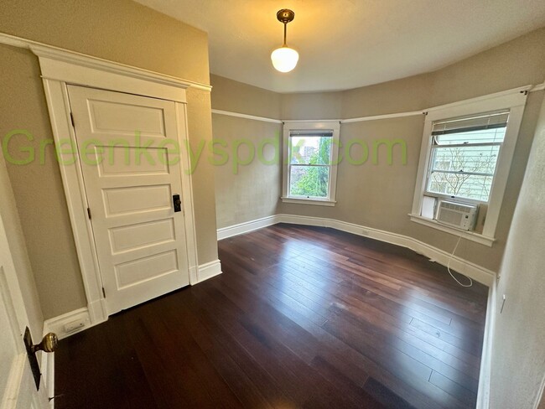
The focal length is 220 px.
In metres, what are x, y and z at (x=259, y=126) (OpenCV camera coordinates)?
(-0.24, -1.47, 4.16)

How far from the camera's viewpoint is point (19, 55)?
4.76 feet

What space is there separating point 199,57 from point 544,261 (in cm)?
287

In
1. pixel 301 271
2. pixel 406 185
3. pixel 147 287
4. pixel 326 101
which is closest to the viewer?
pixel 147 287

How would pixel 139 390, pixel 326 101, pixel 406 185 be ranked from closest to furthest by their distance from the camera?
pixel 139 390
pixel 406 185
pixel 326 101

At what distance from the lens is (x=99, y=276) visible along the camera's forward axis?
6.25 feet

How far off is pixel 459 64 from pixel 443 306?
2921 mm

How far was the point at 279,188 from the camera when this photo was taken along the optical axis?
4840 mm

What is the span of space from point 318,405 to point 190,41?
3108mm

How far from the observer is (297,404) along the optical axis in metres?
1.33

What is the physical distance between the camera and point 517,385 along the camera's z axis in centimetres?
86

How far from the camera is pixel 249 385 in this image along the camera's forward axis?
1435 millimetres

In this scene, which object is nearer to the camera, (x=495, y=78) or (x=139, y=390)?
(x=139, y=390)

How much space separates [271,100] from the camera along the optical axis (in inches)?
169

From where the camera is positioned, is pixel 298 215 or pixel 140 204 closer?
pixel 140 204

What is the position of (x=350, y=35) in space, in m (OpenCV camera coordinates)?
(0.80, -1.75, 2.29)

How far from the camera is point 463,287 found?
2.55 metres

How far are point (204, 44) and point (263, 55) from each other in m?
0.81

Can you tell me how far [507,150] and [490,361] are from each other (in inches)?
85.8

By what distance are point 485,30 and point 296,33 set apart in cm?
183

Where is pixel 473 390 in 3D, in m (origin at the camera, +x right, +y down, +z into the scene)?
(1.30, 1.20, 1.43)

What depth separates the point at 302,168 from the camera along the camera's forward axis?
15.4ft

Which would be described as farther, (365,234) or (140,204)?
(365,234)
